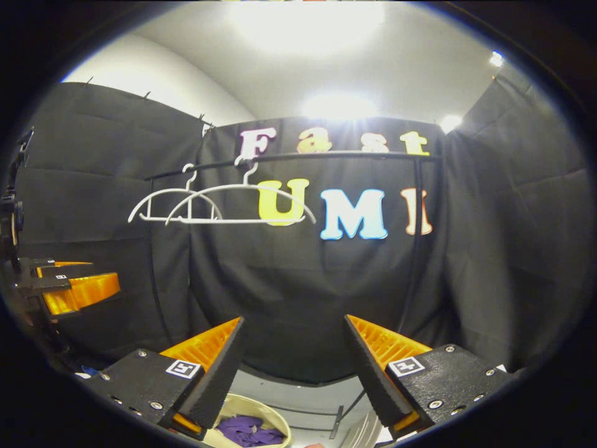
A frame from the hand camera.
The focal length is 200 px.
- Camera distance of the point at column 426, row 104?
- 2.027 m.
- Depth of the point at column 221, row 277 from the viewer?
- 1.081 m.
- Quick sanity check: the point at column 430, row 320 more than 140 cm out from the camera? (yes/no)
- No.
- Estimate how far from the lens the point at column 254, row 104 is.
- 2.610 m.
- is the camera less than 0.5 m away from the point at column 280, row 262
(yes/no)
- No.
